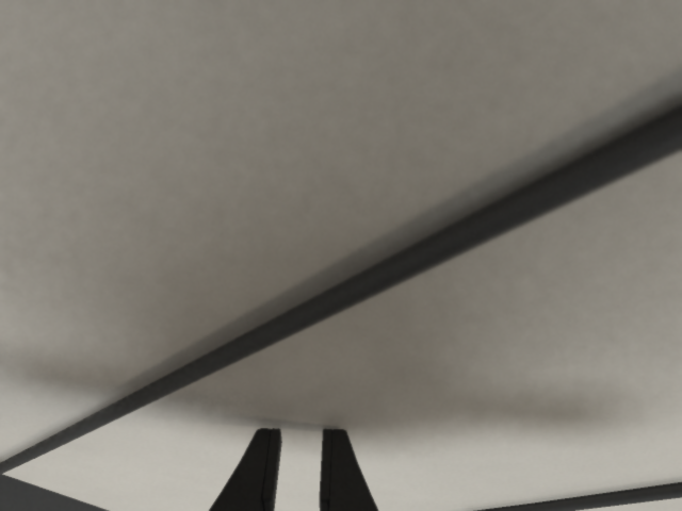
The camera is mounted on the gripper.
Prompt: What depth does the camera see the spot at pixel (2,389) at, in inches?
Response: 4.6 inches

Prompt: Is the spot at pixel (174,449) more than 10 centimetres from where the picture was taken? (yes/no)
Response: yes

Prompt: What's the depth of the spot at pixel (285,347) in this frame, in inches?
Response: 3.5 inches

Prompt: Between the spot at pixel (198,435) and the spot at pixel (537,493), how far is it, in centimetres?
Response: 8.3 centimetres

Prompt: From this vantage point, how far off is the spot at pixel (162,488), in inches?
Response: 7.4 inches

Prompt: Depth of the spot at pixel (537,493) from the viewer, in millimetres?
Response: 152 millimetres

